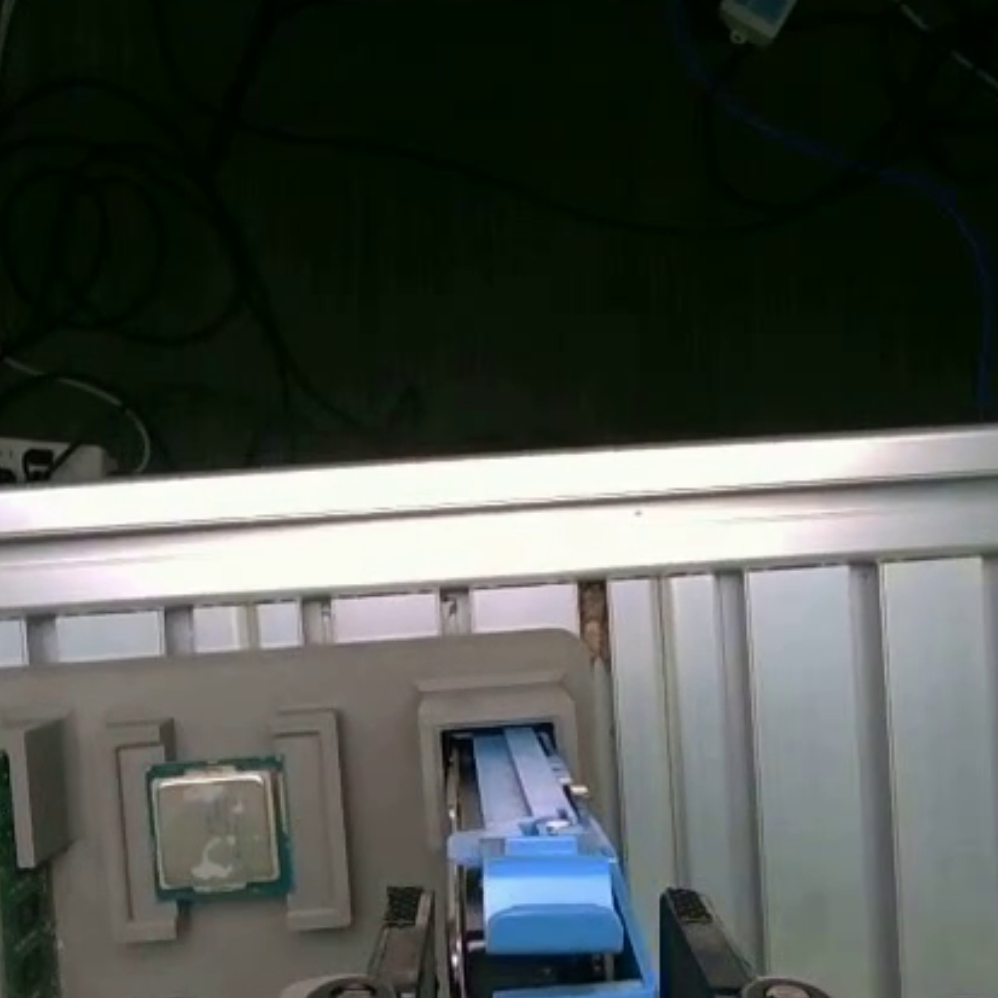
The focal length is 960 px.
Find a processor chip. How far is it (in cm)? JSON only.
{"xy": [221, 827], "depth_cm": 25.5}
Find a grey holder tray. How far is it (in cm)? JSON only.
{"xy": [351, 694], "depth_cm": 26.7}
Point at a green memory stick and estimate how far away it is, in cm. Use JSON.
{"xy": [22, 912], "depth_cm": 24.9}
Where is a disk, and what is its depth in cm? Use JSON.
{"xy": [554, 967], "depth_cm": 12.4}
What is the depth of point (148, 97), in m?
1.10
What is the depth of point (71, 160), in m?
1.11
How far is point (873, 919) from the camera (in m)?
0.28
